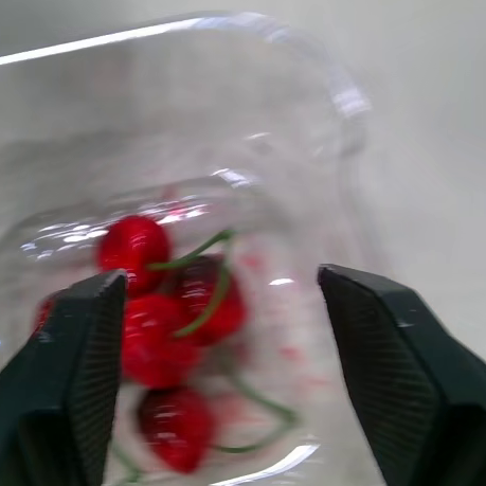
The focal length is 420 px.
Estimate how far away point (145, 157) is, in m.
0.181
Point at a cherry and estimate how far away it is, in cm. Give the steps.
Location: (177, 420)
Endpoints: (141, 401), (209, 446)
Apparent span = √((209 − 141)² + (446 − 401)²) = 82 px
Actual span ≈ 2.8 cm
Depth = focal length × actual span / apparent span = 420 × 2.8 / 82 = 14.3 cm
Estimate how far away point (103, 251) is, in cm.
15.6
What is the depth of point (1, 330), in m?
0.162
